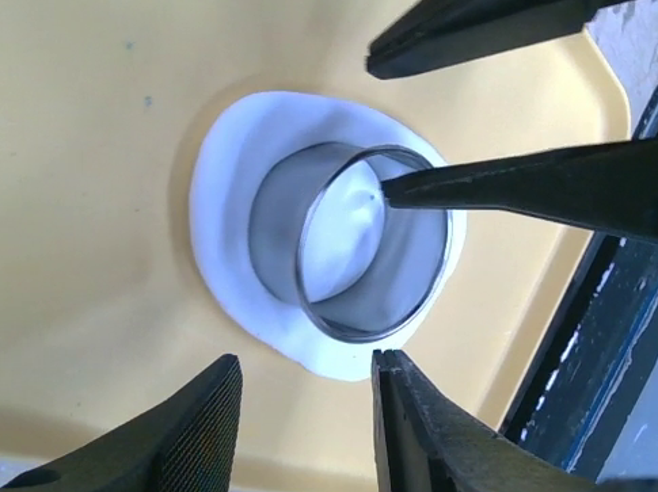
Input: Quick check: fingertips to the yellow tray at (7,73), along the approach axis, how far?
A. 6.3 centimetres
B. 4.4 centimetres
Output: B.
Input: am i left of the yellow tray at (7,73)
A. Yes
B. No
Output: B.
